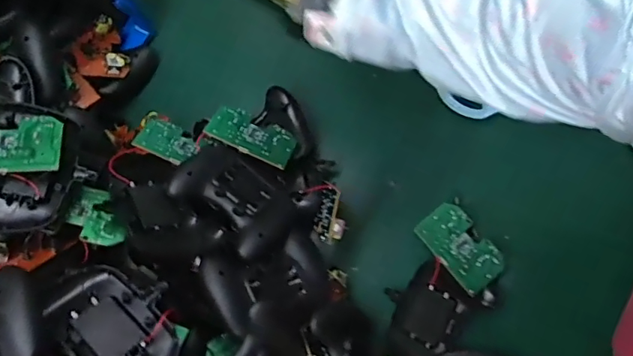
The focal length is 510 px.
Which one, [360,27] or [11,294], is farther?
[11,294]

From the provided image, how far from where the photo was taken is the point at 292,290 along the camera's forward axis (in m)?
0.49

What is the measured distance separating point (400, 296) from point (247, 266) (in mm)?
174

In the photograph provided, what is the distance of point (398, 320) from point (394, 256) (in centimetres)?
8.0

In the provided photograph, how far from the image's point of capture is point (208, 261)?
0.47m

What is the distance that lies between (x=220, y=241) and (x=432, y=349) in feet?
0.81

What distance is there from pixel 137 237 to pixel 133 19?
324mm

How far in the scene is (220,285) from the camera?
1.486ft

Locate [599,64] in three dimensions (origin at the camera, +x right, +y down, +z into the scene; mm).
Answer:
(130, -52, 233)

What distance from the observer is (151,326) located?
40.9cm

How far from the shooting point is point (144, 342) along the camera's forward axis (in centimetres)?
40.0

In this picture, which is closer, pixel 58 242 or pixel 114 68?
pixel 58 242

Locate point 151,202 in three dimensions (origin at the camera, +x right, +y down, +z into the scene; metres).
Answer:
(-0.158, 0.023, 0.487)

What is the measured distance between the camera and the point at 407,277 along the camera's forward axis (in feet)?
1.88

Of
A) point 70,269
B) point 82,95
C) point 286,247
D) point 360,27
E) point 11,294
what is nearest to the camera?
point 360,27

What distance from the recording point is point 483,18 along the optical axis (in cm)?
29.4

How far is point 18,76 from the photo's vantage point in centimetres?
49.4

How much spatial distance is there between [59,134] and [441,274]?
40.4cm

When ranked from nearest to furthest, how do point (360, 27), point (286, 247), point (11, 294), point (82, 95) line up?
1. point (360, 27)
2. point (11, 294)
3. point (286, 247)
4. point (82, 95)

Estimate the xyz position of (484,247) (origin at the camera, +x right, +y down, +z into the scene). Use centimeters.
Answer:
(18.1, 7.5, 54.8)

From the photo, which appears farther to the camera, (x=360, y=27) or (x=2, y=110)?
(x=2, y=110)

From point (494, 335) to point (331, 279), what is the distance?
7.23 inches

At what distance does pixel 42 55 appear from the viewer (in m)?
0.51
